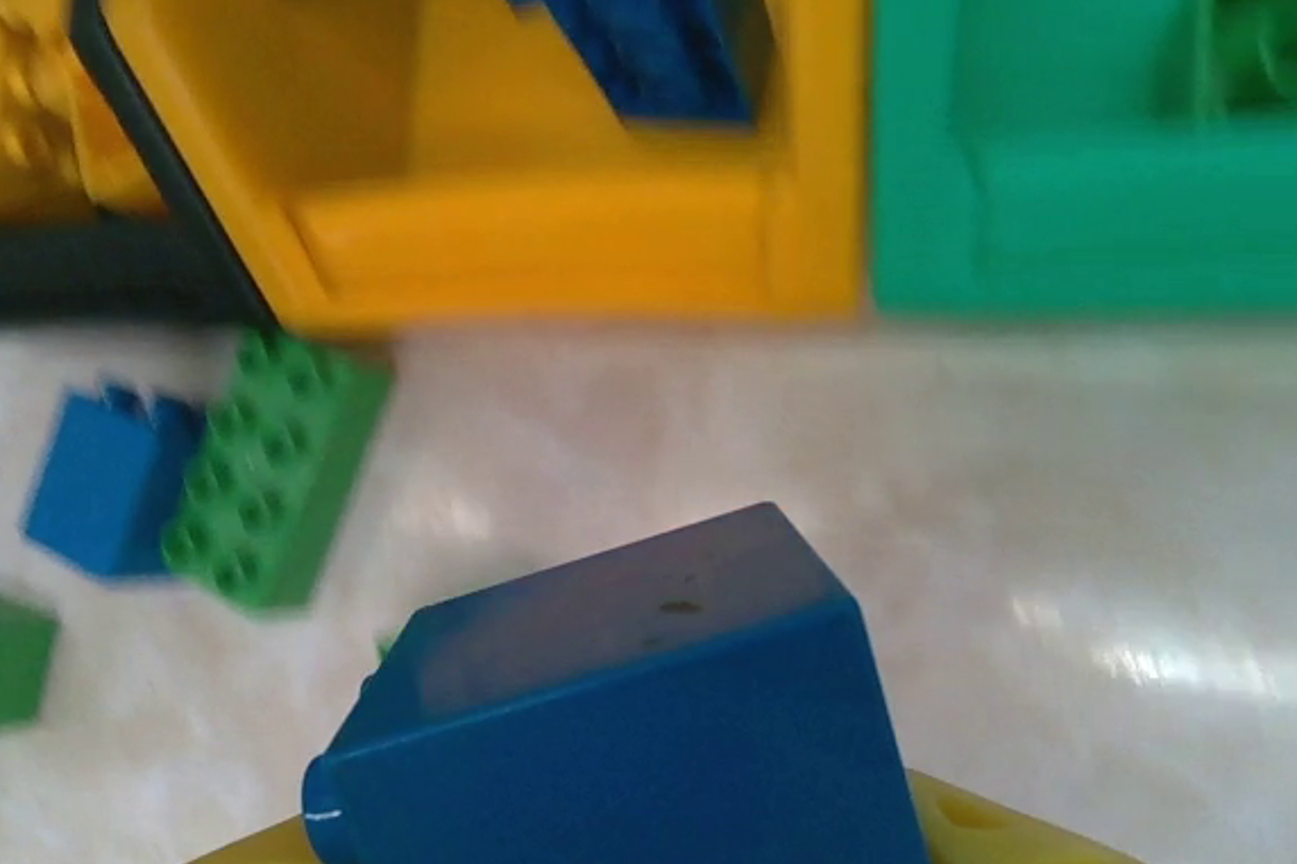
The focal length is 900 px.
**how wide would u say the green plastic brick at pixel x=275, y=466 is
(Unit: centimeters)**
3.6

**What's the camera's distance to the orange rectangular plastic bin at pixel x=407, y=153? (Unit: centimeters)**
20.8

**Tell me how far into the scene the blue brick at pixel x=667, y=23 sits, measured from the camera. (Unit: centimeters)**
15.4

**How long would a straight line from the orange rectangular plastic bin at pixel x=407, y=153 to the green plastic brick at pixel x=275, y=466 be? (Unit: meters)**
0.079

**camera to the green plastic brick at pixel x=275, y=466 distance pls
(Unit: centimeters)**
20.3

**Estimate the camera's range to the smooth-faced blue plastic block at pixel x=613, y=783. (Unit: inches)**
2.5

